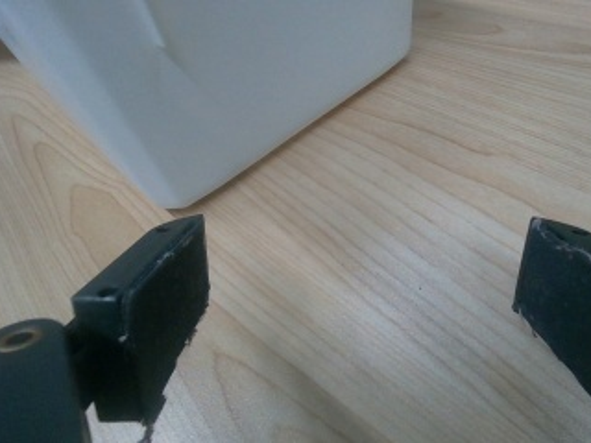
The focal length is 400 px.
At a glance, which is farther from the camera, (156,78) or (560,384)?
(156,78)

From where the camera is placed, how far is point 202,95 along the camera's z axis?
0.143 metres

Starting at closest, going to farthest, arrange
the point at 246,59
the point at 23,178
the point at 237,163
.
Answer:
the point at 246,59 → the point at 237,163 → the point at 23,178

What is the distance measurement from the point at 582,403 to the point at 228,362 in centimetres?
9.9

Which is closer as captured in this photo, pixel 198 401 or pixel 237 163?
pixel 198 401

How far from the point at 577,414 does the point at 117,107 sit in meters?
0.156

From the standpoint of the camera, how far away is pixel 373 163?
169 mm

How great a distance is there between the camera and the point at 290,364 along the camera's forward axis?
0.122m

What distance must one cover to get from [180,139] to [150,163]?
0.013 meters

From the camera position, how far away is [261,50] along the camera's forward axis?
0.488 feet

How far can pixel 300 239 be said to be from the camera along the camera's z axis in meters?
0.152

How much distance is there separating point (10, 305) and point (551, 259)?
0.606 ft

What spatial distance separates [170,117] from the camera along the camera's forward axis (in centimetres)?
14.0

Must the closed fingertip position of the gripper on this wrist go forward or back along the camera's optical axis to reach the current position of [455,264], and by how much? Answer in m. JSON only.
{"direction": "forward", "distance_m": 0.019}

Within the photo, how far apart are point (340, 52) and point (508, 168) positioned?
8.6 cm

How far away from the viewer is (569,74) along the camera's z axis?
18.0 centimetres

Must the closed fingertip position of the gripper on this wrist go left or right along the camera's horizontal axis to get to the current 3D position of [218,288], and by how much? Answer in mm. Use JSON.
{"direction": "left", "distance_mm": 44}

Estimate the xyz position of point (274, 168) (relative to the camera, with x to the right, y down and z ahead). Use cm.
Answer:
(-0.9, -2.4, 18.0)

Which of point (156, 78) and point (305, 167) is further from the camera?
point (305, 167)

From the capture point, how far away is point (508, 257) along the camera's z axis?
0.421 feet

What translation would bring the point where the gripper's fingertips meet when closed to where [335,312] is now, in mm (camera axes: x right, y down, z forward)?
(-3, 21, 18)

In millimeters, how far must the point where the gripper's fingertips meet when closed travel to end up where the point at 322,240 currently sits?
38

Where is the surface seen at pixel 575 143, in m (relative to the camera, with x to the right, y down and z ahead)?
(0.112, -0.032, 0.153)

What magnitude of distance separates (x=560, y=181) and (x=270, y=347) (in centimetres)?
12.1

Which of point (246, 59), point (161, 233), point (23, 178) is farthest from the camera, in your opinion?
point (23, 178)

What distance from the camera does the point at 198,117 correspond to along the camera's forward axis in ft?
0.481

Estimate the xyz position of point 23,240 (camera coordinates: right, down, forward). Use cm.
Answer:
(-12.0, 0.9, 18.5)
